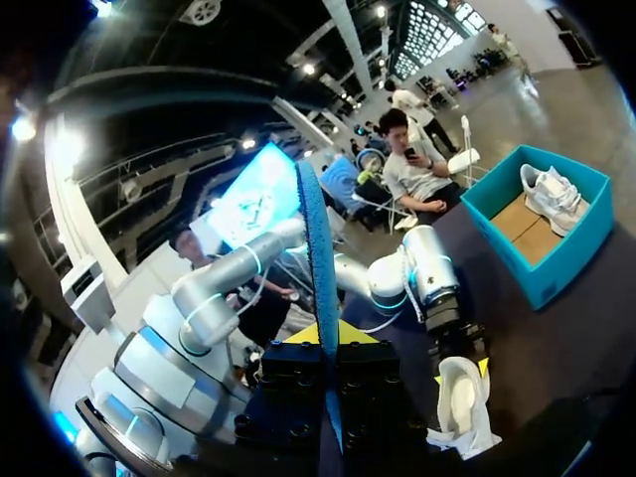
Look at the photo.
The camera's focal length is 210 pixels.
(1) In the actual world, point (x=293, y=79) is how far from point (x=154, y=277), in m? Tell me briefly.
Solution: Around 6.81 m.
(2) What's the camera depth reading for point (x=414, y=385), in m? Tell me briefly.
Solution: I'd estimate 0.38 m.
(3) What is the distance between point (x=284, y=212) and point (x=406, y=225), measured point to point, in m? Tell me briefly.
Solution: Estimated: 1.54 m.
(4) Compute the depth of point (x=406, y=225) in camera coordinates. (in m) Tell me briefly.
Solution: Somewhere near 2.55 m.
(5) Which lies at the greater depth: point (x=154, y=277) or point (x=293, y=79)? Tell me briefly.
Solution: Looks like point (x=293, y=79).
